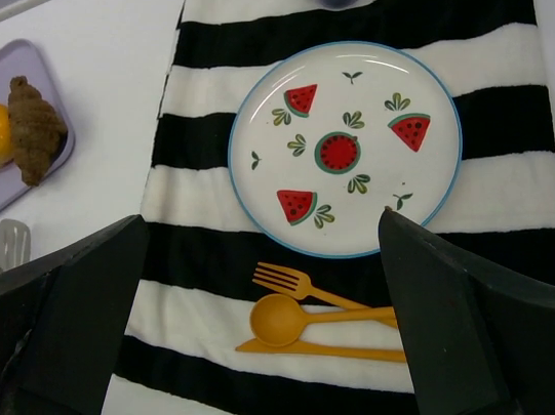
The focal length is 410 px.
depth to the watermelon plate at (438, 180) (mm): 329
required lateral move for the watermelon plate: right
